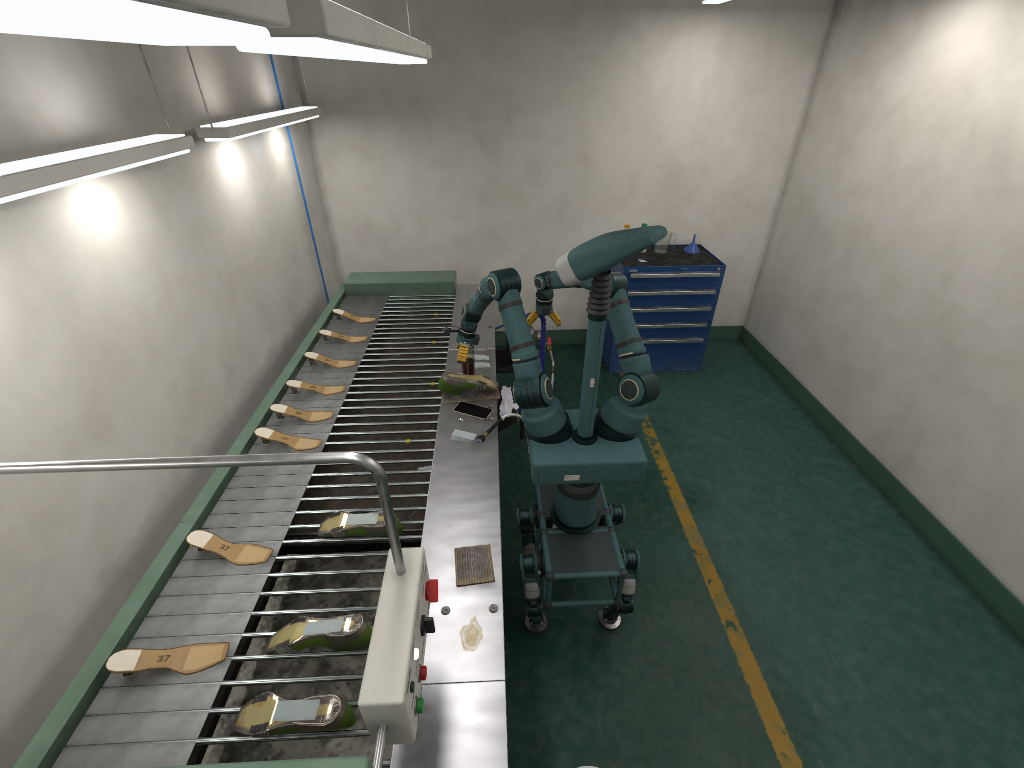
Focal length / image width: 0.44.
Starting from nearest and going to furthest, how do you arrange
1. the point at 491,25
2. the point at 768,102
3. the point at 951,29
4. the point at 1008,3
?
the point at 1008,3 < the point at 951,29 < the point at 491,25 < the point at 768,102

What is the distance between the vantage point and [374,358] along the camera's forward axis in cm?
260.6

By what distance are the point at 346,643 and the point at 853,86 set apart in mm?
3767

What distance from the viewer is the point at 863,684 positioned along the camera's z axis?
182.5 centimetres

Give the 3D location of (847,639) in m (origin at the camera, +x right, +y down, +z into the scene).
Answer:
(1.399, 1.065, 1.969)

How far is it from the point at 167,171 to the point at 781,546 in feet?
10.27

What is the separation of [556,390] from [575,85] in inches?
80.05

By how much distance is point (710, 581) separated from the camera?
7.199 feet

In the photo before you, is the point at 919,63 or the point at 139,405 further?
the point at 919,63

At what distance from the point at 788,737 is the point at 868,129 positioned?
3.06 metres

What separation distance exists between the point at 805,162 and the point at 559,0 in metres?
1.93

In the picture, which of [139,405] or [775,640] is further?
[775,640]

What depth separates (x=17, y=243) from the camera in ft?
3.91

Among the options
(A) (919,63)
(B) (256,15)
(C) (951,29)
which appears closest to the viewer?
(B) (256,15)

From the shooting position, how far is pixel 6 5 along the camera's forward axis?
0.633 ft

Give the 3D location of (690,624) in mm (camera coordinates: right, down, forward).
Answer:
(765, 1031, 2024)

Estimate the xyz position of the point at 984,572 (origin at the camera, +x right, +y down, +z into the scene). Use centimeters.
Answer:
(209.4, 83.5, 209.3)

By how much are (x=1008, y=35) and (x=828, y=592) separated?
8.107 ft

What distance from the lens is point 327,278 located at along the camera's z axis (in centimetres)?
342.4

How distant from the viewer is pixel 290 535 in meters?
1.60

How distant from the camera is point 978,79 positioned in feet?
6.80

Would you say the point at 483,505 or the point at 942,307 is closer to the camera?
the point at 483,505

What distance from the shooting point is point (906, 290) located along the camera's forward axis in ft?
8.08
